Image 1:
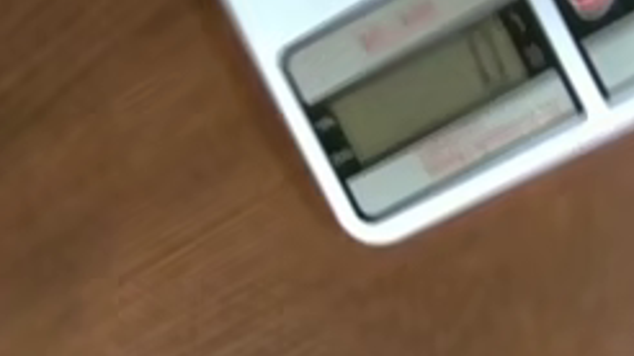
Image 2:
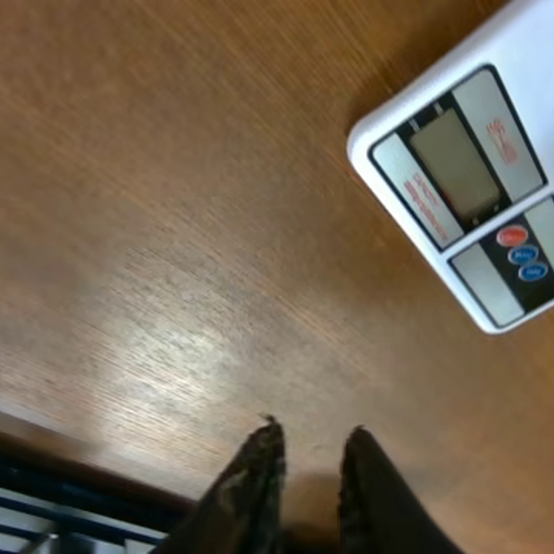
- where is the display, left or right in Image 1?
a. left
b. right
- b. right
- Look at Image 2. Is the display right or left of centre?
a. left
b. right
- b. right
